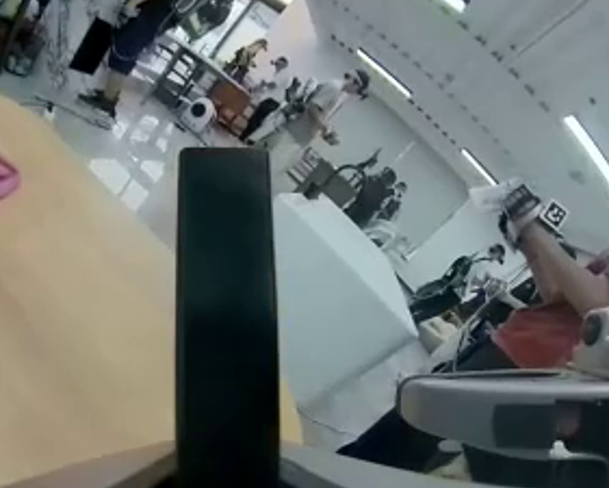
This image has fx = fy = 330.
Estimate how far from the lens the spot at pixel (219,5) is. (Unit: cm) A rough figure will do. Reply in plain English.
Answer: In this image, the depth of the spot at pixel (219,5) is roughly 191 centimetres.
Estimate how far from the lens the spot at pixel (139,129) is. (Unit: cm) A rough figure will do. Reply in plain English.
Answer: In this image, the depth of the spot at pixel (139,129) is roughly 237 centimetres.
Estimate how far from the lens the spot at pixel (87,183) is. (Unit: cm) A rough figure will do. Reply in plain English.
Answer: In this image, the depth of the spot at pixel (87,183) is roughly 52 centimetres.
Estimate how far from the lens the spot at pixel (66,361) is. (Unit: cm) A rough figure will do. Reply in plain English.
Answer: In this image, the depth of the spot at pixel (66,361) is roughly 26 centimetres.
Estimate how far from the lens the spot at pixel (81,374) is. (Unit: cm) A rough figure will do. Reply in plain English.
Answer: In this image, the depth of the spot at pixel (81,374) is roughly 27 centimetres.
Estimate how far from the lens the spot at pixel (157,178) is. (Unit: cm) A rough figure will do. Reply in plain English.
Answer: In this image, the depth of the spot at pixel (157,178) is roughly 192 centimetres.
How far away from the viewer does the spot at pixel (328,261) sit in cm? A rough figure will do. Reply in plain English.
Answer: In this image, the depth of the spot at pixel (328,261) is roughly 116 centimetres.
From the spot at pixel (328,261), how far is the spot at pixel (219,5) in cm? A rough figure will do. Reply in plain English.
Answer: The vector from the spot at pixel (328,261) to the spot at pixel (219,5) has a length of 190 centimetres.
